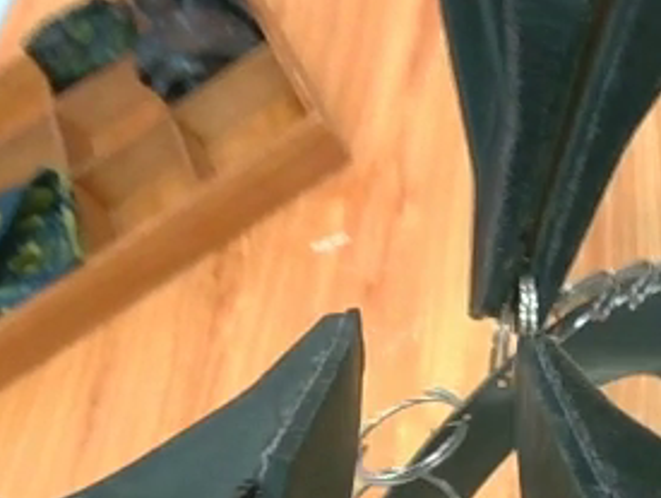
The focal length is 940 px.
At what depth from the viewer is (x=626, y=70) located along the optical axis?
14.3 centimetres

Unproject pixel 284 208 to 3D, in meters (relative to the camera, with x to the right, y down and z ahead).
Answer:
(-0.029, -0.027, 0.625)

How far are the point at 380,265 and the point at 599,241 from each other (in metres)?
0.13

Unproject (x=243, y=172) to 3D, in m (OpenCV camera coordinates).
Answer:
(-0.052, -0.048, 0.594)

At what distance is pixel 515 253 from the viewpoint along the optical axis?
0.533ft

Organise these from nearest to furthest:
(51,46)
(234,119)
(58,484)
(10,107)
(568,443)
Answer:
(568,443), (58,484), (234,119), (51,46), (10,107)

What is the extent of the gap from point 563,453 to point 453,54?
112 millimetres

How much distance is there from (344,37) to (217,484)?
629mm

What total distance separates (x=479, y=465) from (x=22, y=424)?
1.688 feet

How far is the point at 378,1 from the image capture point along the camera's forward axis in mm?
692

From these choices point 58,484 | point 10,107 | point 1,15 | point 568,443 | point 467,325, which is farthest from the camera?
point 1,15

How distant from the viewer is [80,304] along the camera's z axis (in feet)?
2.05

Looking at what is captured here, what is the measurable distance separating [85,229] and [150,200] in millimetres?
57

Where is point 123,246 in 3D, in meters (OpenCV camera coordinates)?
(-0.127, -0.002, 0.602)

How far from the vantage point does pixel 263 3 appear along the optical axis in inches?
29.68

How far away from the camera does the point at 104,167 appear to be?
66.5 cm

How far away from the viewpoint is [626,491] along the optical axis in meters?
0.08

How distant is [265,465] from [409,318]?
1.478 ft

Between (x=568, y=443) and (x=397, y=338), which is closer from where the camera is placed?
(x=568, y=443)

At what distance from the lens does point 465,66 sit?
18.3 centimetres

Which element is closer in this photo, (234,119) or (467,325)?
(467,325)

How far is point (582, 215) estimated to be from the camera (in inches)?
6.16

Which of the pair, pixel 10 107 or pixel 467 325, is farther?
pixel 10 107
